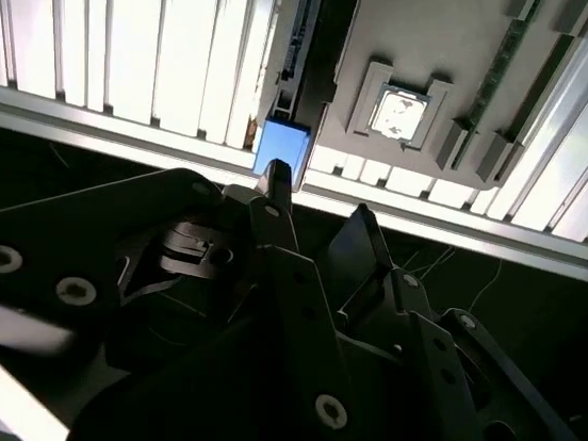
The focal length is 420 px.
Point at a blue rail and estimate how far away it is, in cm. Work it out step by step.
Pixel: (282, 147)
Opposite edges: (258, 146), (304, 155)
Size in the image = √((304 − 258)² + (155 − 146)²) = 47 px
Real size ≈ 2.1 cm
Depth = focal length × real size ÷ size in the image = 420 × 2.1 ÷ 47 = 18.8 cm
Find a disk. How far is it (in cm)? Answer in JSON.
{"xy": [311, 47], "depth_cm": 16.9}
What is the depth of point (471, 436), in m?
0.074
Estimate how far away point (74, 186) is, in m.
1.346
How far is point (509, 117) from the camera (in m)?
0.321
